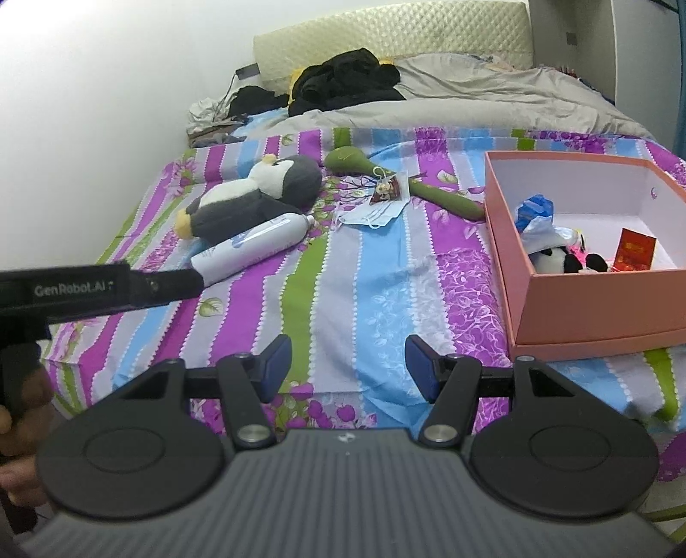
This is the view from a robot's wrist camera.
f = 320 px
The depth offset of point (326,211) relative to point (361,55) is -48.8 cm.
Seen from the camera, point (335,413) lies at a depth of 31.1 cm.
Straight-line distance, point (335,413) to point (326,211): 41.3 cm.
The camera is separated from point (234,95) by 179.4 cm.
